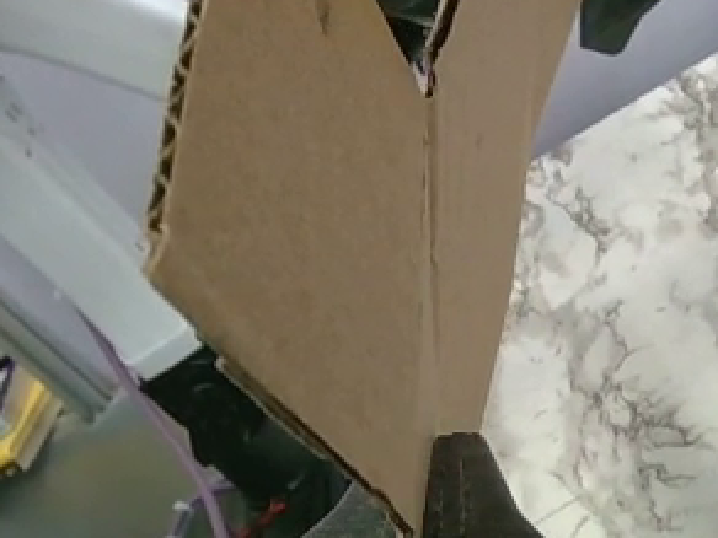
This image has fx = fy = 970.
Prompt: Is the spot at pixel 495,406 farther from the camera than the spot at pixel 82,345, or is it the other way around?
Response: the spot at pixel 82,345

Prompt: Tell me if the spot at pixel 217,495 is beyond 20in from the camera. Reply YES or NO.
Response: YES

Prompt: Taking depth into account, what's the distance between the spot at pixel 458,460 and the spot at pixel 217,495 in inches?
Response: 25.9in

